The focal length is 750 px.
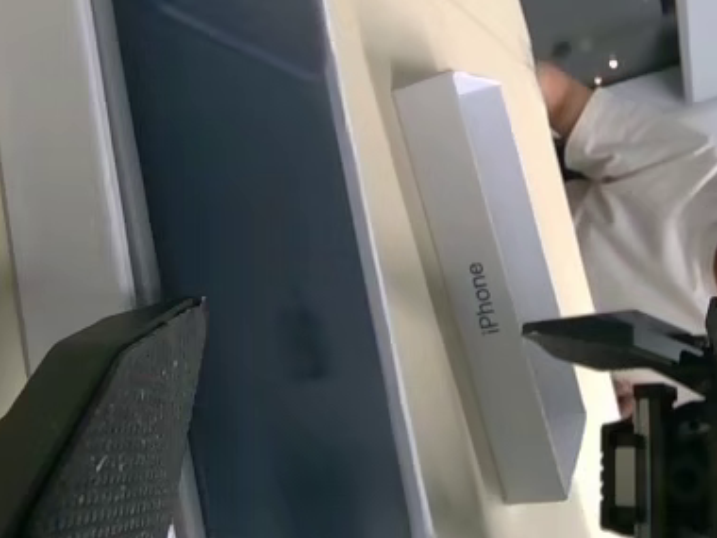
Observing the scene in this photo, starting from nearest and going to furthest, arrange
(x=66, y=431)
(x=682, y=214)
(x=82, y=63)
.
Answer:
(x=66, y=431) < (x=82, y=63) < (x=682, y=214)

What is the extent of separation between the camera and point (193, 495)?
0.352ft

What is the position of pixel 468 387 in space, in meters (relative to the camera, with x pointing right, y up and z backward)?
(0.050, -0.053, -0.331)

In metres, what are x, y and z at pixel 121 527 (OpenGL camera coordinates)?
(-0.023, -0.025, -0.072)

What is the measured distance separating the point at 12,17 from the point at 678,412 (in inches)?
8.78

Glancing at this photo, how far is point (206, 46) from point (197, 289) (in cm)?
5.0

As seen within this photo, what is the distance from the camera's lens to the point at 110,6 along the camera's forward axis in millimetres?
113

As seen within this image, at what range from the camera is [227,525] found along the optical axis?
11.3 cm

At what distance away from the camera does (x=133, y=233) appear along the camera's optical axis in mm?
109

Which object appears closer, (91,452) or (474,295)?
(91,452)

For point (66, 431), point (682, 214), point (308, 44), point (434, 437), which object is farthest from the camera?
point (682, 214)

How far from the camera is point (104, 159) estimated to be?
0.356 feet

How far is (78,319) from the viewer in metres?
0.11

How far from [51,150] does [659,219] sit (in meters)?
0.98

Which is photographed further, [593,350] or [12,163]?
[593,350]

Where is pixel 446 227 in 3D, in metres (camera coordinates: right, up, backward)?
(0.040, 0.019, -0.331)

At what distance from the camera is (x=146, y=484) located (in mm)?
79

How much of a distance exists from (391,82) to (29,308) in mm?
244

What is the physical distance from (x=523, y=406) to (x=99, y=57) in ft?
0.88

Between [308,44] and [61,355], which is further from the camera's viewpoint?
[308,44]

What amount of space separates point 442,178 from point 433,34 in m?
0.12

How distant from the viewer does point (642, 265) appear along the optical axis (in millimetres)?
986

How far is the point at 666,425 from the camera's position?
0.797ft
